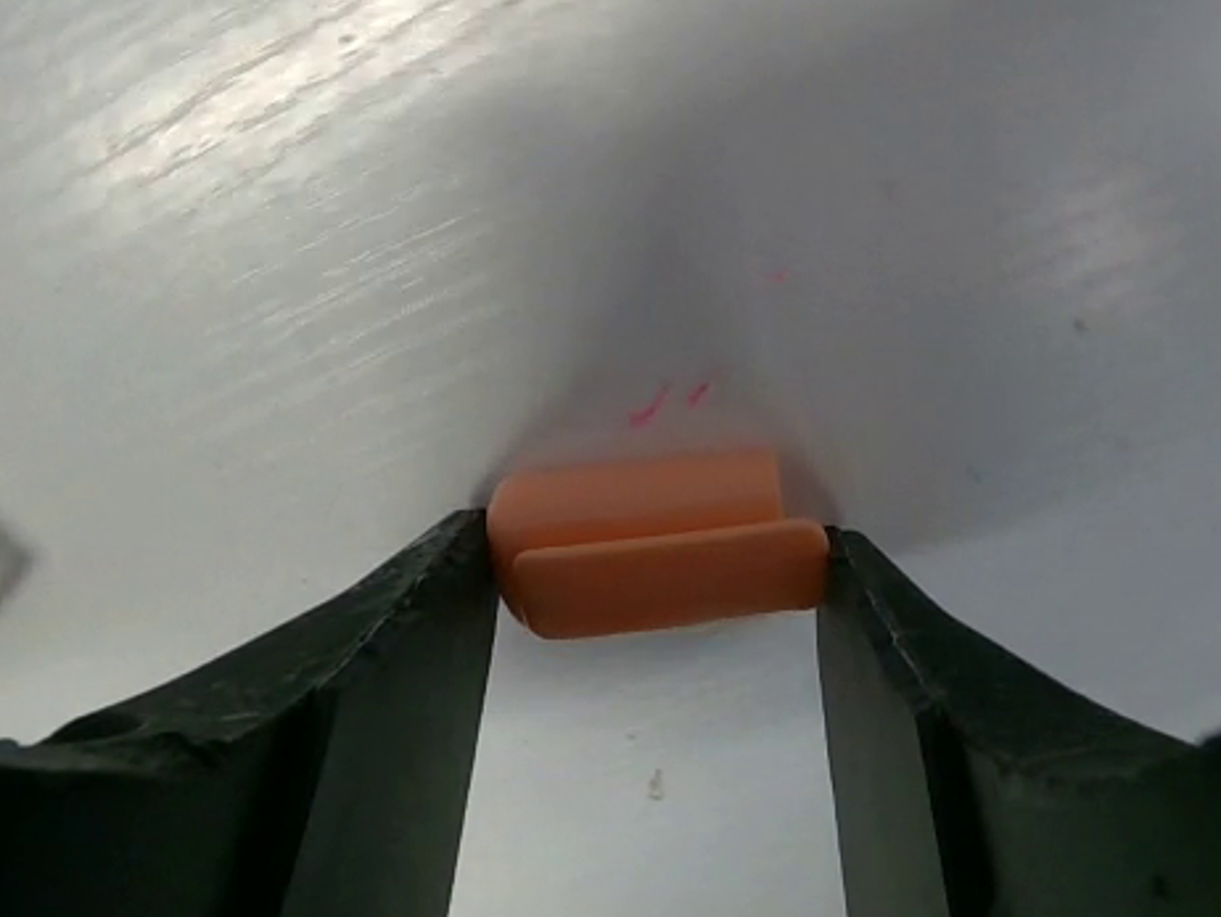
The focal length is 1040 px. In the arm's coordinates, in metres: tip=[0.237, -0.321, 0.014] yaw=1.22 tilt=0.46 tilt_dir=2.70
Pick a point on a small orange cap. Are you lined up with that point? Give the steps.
Small orange cap: pixel (654, 540)
Spot straight below the gripper: (655, 545)
Offset right in the picture ≈ 0.000 m
Offset up in the picture ≈ 0.009 m
Picture right, in the arm's axes = (cos(yaw), sin(yaw)) = (cos(1.22), sin(1.22)) = (0.344, 0.939)
Picture up, in the arm's axes = (-sin(yaw), cos(yaw)) = (-0.939, 0.344)
Move = offset right * picture right + offset up * picture up = 0.000 * (0.344, 0.939) + 0.009 * (-0.939, 0.344) = (-0.008, 0.003) m
Target = tip + move = (0.237, -0.321) + (-0.008, 0.003) = (0.229, -0.318) m
Distance to move = sqrt((-0.008)^2 + 0.003^2) = 0.009 m
Lined up (within 0.02 m)? 0.009 < 0.02, so yes
